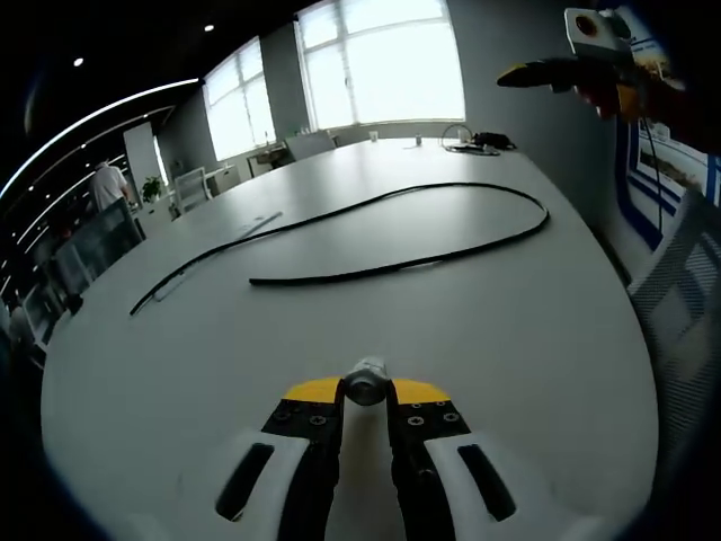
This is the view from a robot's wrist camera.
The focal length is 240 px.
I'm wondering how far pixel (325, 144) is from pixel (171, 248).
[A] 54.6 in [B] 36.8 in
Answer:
A
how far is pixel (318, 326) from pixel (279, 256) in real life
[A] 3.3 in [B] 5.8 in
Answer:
B
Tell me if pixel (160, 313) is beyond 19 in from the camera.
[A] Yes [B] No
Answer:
B
